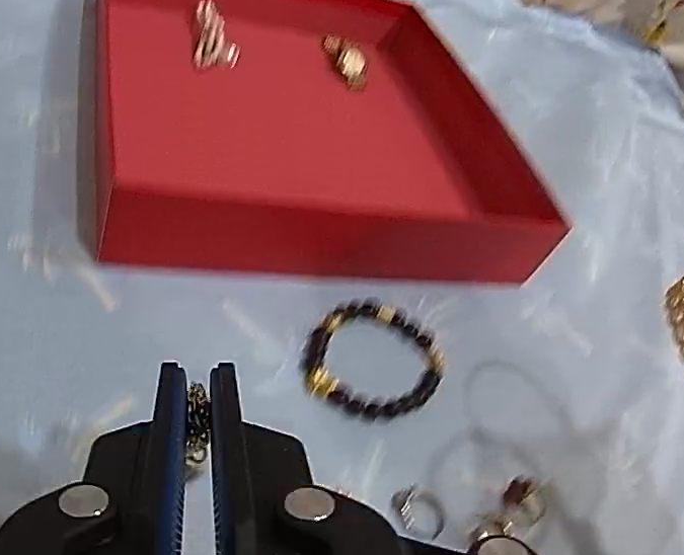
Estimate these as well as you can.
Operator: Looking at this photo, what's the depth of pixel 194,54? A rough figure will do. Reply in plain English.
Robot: 37 cm.
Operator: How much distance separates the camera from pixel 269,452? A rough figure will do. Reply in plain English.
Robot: Around 9 cm.
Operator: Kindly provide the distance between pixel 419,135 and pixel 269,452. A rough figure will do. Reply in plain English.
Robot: roughly 35 cm
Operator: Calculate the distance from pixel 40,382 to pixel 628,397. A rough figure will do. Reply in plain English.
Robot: The distance is about 31 cm.
